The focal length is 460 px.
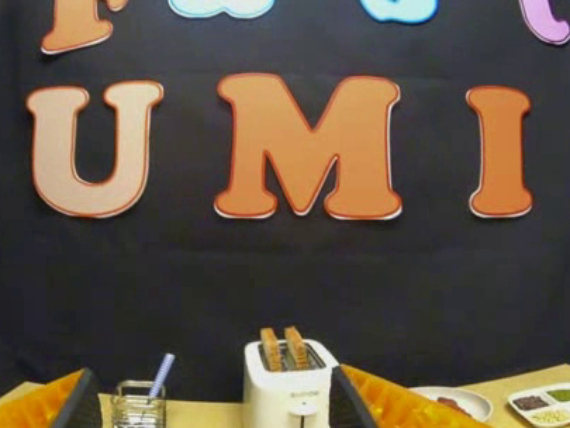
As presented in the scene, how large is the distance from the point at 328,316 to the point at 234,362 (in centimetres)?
19.8

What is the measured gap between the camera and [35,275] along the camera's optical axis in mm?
804

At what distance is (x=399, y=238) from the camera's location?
85.4 centimetres

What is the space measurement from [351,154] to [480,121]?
1.021ft

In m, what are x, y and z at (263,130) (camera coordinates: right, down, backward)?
(-0.037, -0.175, -0.831)

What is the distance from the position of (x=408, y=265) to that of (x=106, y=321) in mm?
583

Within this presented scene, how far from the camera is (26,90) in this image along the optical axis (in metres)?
0.819

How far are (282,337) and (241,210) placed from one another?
0.276 metres

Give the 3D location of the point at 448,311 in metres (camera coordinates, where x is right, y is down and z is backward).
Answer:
(0.327, 0.223, -0.859)

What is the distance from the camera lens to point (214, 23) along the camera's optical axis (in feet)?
2.810

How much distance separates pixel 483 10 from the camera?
0.933m

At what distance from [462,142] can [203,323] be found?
64.5 centimetres

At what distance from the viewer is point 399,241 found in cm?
85.3

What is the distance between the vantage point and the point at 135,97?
0.820m

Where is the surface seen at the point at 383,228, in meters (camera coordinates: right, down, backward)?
(0.185, 0.033, -0.851)

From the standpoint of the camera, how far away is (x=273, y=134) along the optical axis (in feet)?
2.731

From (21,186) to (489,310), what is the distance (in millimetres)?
990

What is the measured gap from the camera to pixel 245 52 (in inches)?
33.62
